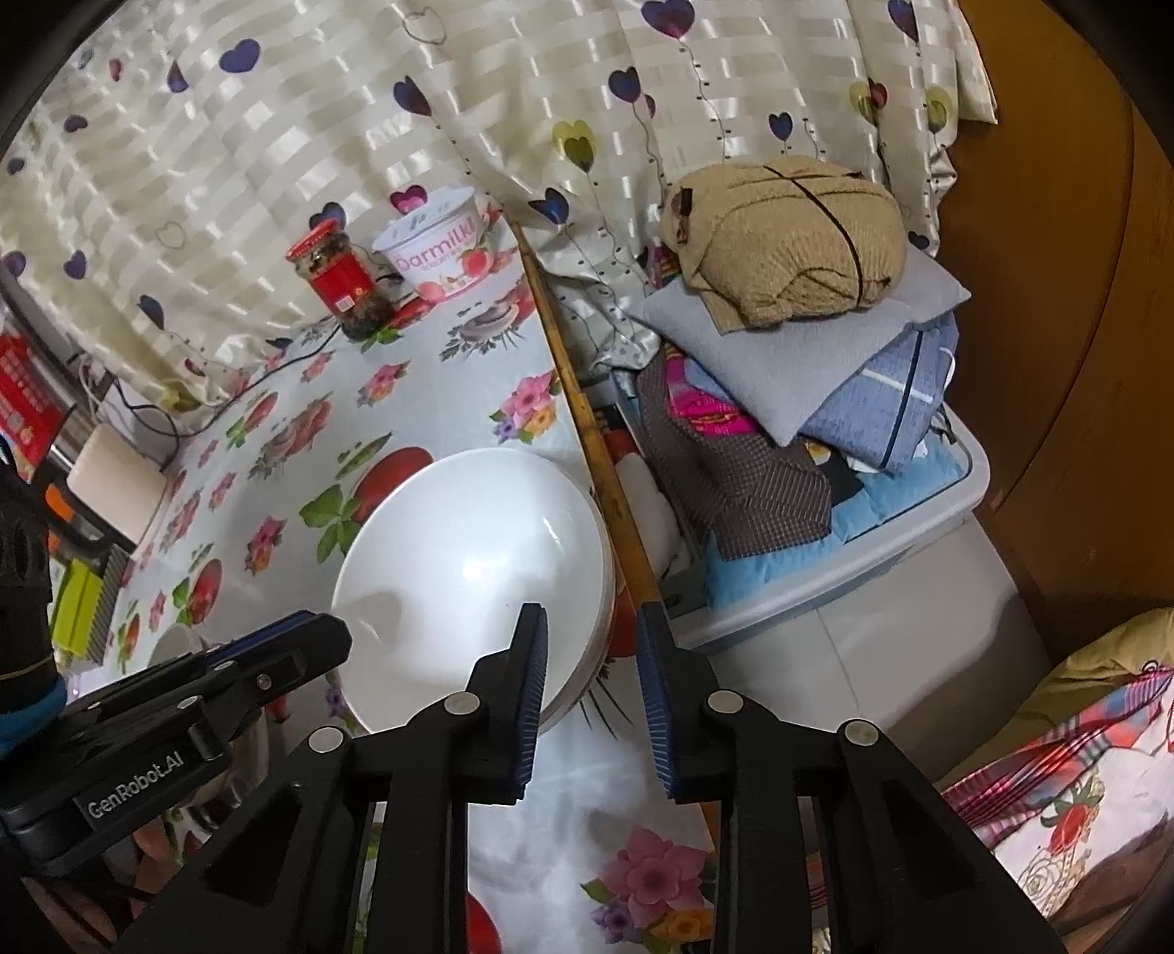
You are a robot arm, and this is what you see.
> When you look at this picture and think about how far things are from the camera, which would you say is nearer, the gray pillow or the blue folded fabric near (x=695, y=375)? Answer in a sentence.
That's the gray pillow.
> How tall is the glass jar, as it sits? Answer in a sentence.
Its top is 12.2 cm up.
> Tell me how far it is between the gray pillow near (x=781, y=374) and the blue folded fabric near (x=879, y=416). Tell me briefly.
~12.6 cm
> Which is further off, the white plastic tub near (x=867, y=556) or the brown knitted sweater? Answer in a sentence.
The white plastic tub is further away.
